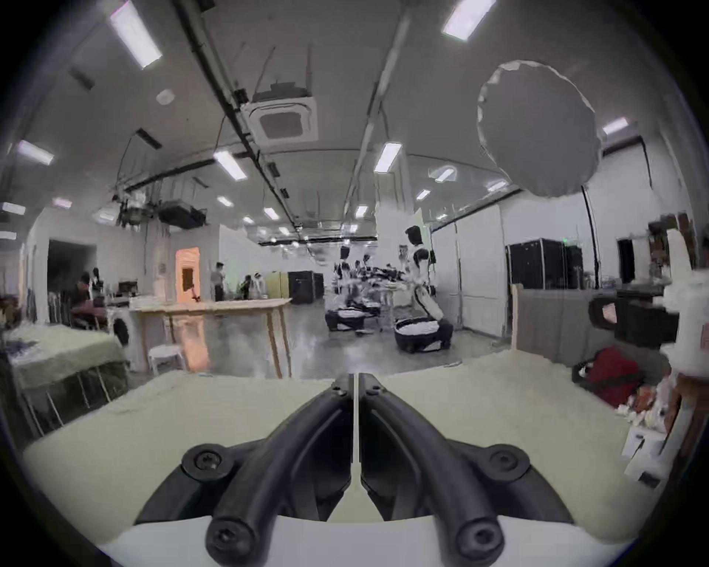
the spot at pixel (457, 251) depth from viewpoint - 3.20 metres.
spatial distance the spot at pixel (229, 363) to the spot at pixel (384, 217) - 5.37 metres.
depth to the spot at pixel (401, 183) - 5.90 metres.
